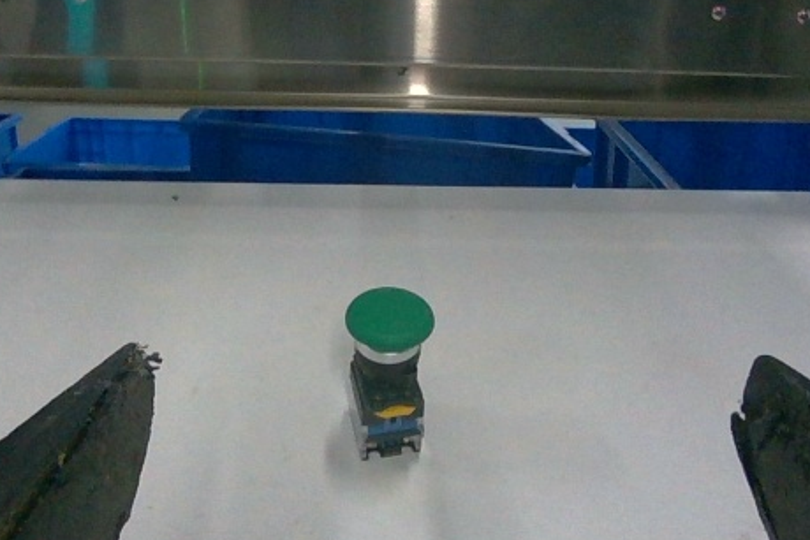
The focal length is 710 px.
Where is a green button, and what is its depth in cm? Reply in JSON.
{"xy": [390, 373], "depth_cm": 29.8}
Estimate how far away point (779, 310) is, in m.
0.435
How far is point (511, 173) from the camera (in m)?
0.849
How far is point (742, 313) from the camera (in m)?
0.430
